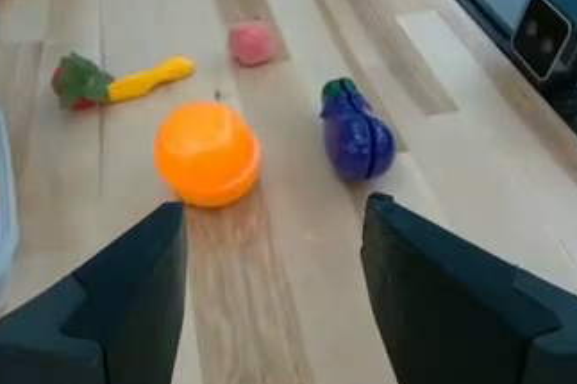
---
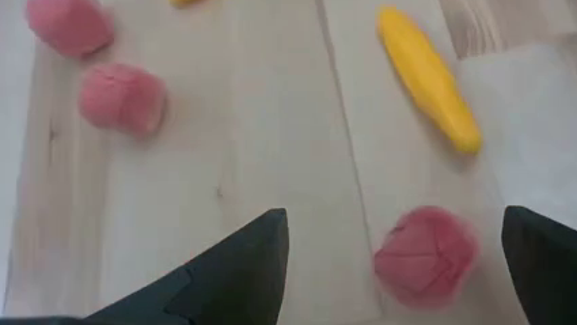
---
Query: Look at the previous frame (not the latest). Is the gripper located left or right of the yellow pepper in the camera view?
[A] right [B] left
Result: [A]
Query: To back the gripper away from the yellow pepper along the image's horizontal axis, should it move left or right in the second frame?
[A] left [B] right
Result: [A]
